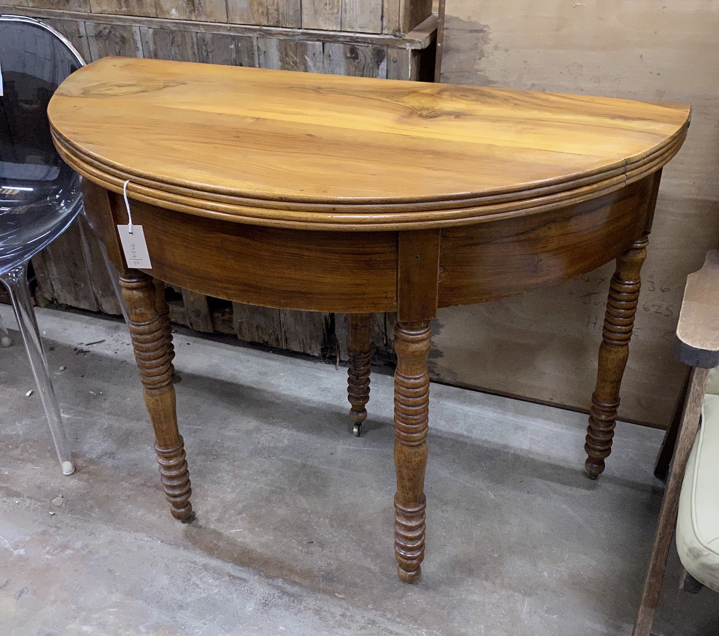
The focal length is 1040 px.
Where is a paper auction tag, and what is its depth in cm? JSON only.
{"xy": [134, 246], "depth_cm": 183.1}
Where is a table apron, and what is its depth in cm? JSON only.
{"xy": [377, 253], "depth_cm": 168.4}
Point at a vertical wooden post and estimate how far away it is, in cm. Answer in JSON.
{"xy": [412, 394], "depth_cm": 184.9}
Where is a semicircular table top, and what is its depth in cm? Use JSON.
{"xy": [350, 144], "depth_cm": 178.7}
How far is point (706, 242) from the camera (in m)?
2.264
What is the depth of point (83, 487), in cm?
240.2
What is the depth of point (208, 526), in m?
2.283
